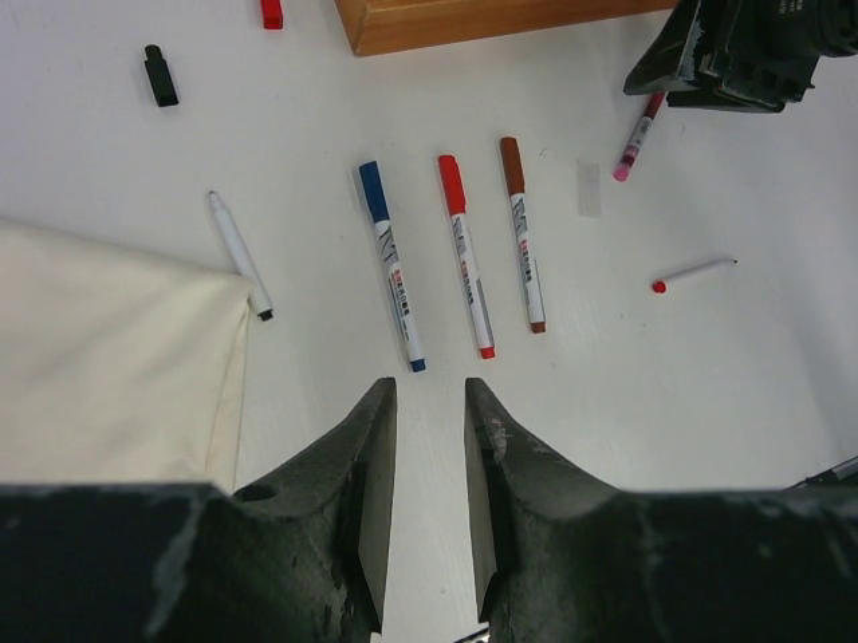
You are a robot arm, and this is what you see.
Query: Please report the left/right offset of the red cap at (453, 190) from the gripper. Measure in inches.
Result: 0.6 inches to the right
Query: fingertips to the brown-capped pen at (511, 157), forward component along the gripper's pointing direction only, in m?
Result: about 0.244 meters
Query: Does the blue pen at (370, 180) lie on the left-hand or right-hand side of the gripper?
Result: left
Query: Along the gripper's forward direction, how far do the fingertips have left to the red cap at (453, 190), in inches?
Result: about 8.4 inches
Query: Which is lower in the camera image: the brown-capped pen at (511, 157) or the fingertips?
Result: the fingertips
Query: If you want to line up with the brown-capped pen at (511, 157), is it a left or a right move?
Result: right
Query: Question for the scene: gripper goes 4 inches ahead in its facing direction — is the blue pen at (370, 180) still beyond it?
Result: yes
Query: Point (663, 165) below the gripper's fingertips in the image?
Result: no
